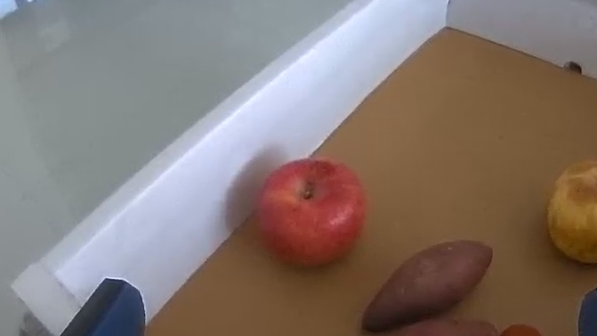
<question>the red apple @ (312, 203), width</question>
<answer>Approximately 6.4 centimetres</answer>
